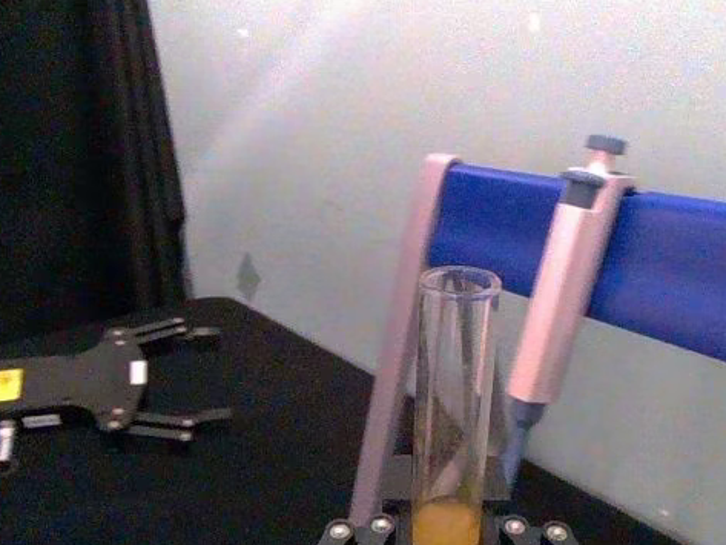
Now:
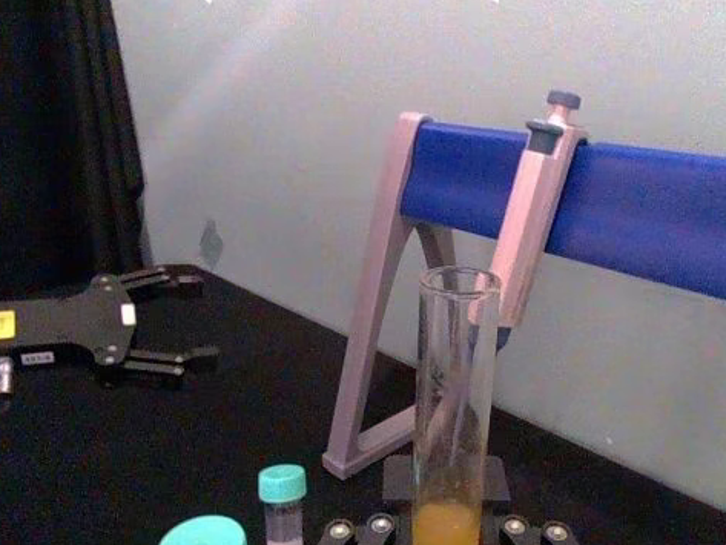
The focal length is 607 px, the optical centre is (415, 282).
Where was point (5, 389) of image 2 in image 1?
[3, 456]
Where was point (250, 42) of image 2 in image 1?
[285, 76]
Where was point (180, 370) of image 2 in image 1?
[187, 436]
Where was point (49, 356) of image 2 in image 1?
[54, 419]
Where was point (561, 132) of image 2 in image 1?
[602, 183]
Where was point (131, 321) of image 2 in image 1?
[140, 380]
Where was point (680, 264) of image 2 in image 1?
out of view
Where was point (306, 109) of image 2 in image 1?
[339, 144]
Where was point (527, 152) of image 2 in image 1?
[562, 205]
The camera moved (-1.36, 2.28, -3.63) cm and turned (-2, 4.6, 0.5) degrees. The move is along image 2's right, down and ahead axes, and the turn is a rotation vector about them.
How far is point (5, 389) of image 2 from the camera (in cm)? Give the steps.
Match in image 1: (3, 456)
Lens distortion: small
With the camera's turn undone = (3, 456) rotated by (2, -4.6, -0.5) degrees = (-66, 447)
Shift in x = -66 − 5 = -71 px
Pixels from centre = -66 − 415 = -481 px
Depth = (focal length × move right − pixels from centre × move ahead) ÷ shift = (607 × (-1.36) − (-481) × (-3.63)) ÷ (-71) = (-825.52 − 1746.03) ÷ (-71) = -2571.55 ÷ (-71) = 36.2 cm
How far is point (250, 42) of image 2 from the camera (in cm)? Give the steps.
Match in image 1: (285, 76)
Lens distortion: small
With the camera's turn undone = (285, 76) rotated by (2, -4.6, -0.5) degrees = (229, 49)
Shift in x = 229 − 250 = -21 px
Pixels from centre = 229 − 415 = -186 px
Depth = (focal length × move right − pixels from centre × move ahead) ÷ shift = (607 × (-1.36) − (-186) × (-3.63)) ÷ (-21) = (-825.52 − 675.18) ÷ (-21) = -1500.7 ÷ (-21) = 71.5 cm
